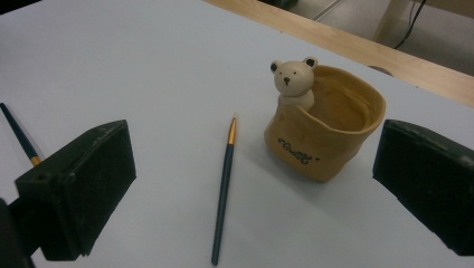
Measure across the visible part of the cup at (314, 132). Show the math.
Actual size ~ 9.3 cm
Edge pixels: (288, 164), (359, 79)
Size in the image = sqrt((359 - 288)**2 + (164 - 79)**2) = 111 px
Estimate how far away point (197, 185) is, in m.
0.224
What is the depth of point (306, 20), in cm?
43.5
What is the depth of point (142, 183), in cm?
22.6
